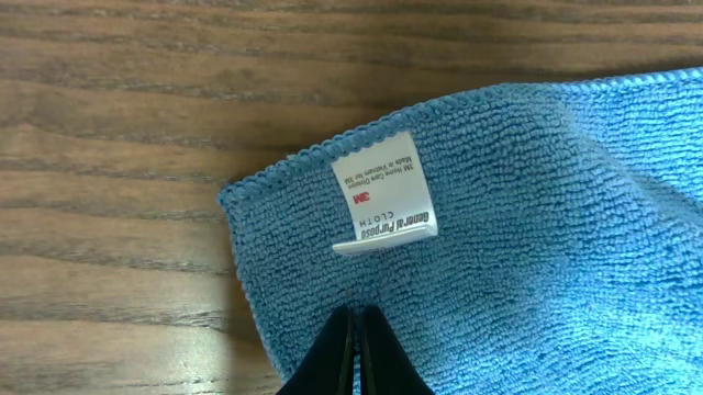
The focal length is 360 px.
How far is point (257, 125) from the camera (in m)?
0.091
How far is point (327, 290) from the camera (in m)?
0.093
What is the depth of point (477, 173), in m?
0.091
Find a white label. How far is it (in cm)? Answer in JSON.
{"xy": [383, 192], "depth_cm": 9.2}
